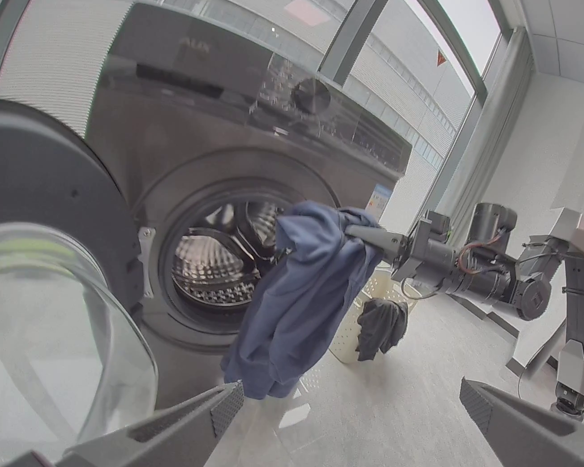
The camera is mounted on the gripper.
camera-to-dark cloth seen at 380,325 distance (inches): 30.0
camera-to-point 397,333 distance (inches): 30.9
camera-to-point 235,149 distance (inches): 13.8
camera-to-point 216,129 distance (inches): 12.8
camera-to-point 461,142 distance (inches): 64.7
